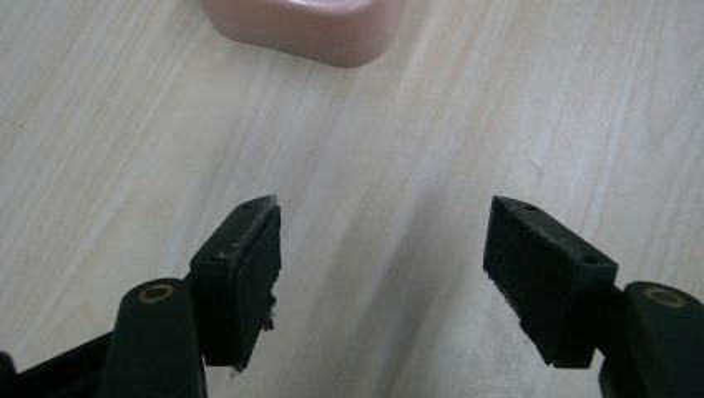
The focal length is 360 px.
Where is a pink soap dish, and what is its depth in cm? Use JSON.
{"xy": [337, 32], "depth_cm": 13.3}
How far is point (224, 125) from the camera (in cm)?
15.3
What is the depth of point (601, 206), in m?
0.14
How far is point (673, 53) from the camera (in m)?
0.14
